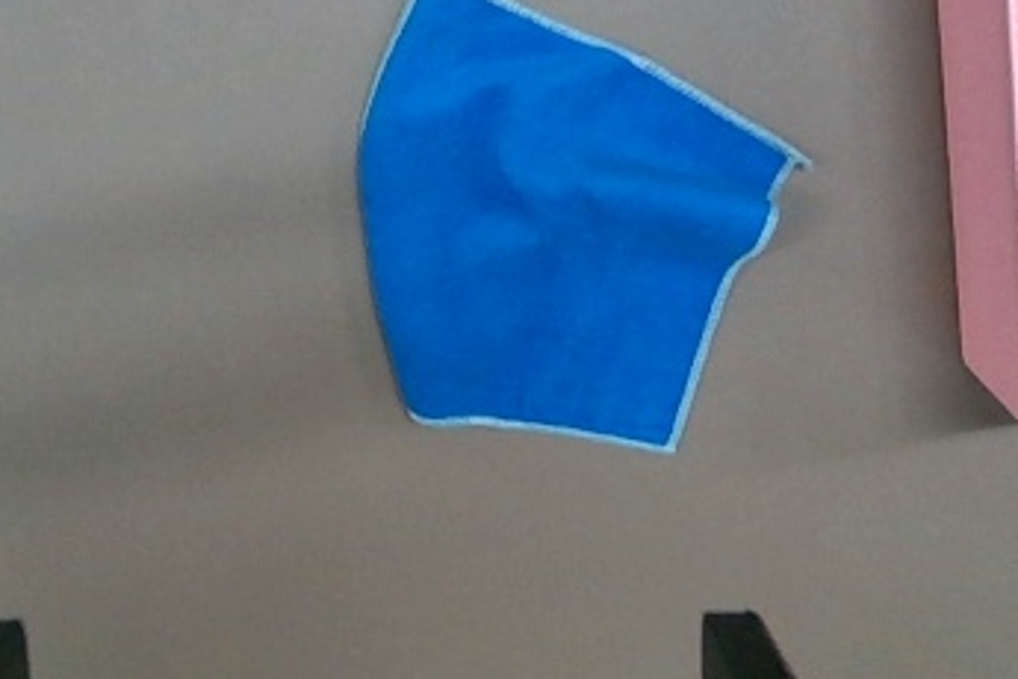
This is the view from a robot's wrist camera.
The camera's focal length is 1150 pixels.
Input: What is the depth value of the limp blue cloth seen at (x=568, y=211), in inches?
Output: 23.9
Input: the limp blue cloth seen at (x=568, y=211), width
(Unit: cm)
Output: 21.4
